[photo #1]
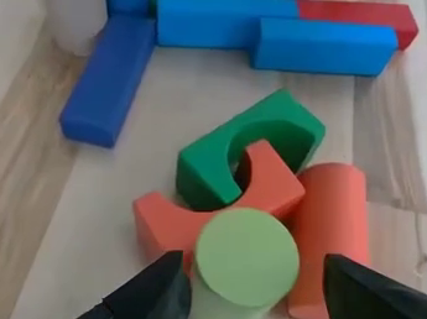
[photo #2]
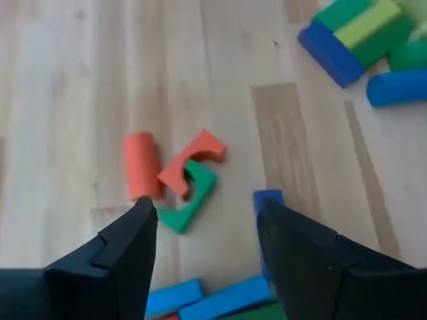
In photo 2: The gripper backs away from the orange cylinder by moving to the right.
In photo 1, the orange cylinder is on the right.
